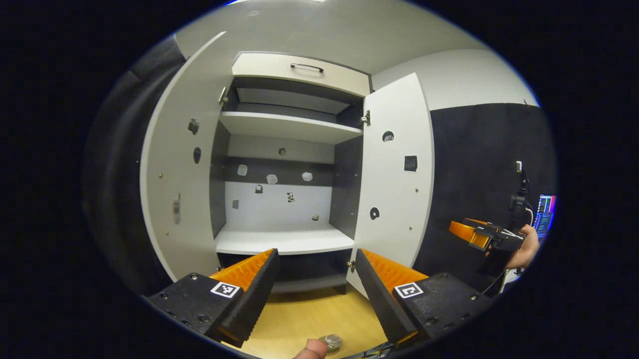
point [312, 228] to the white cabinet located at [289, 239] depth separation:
0.128 m.
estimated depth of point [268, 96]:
0.526 m.
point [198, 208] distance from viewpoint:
0.275 m.
